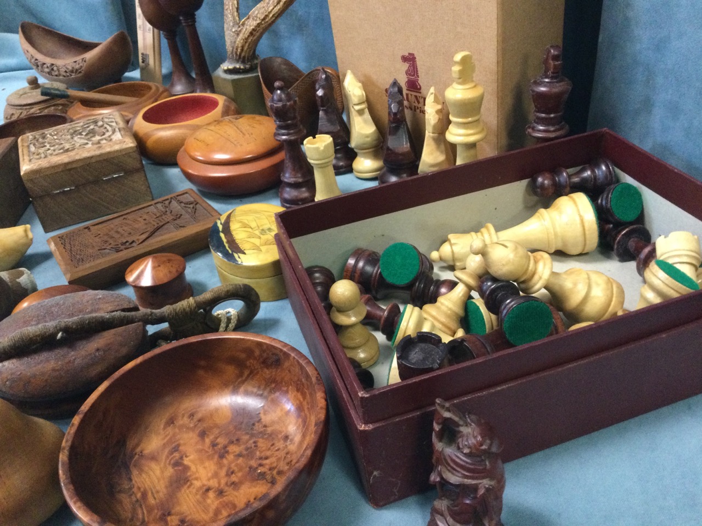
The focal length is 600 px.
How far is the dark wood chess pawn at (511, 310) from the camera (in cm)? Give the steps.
Endpoints: (489, 274), (533, 341)
Real size ≈ 3.6 cm
Apparent size = √((533 − 489)² + (341 − 274)²) = 80 px
Depth = focal length × real size / apparent size = 600 × 3.6 / 80 = 27.0 cm
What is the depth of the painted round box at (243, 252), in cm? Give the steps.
Endpoints: (263, 203), (263, 301)
Real size ≈ 6.2 cm
Apparent size = 301 − 203 = 98 px
Depth = focal length × real size / apparent size = 600 × 6.2 / 98 = 38.0 cm
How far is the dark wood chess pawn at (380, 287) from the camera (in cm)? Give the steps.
Endpoints: (345, 264), (456, 284)
Real size ≈ 6.4 cm
Apparent size = √((456 − 345)² + (284 − 264)²) = 113 px
Depth = focal length × real size / apparent size = 600 × 6.4 / 113 = 34.0 cm
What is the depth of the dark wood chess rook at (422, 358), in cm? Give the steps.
Endpoints: (396, 355), (446, 355)
Real size ≈ 2.1 cm
Apparent size = 446 − 396 = 50 px
Depth = focal length × real size / apparent size = 600 × 2.1 / 50 = 25.2 cm
